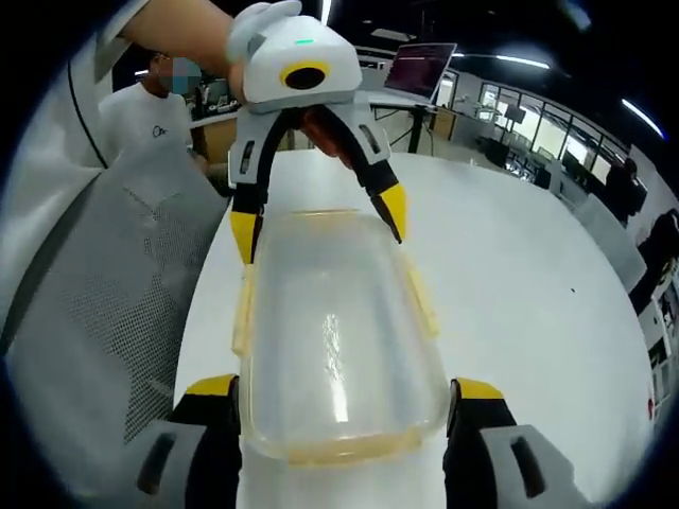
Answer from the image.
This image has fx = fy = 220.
Where along the depth axis is the spot at pixel (215, 232), counting from the camera?
Answer:
30.8 centimetres
what depth is the spot at pixel (168, 202) at
Answer:
22.6 centimetres
Where along the depth axis is the spot at pixel (411, 246), counting from the camera?
Answer:
28.0 centimetres
Depth of the spot at pixel (268, 327) from the viewer?
Answer:
16.4 centimetres
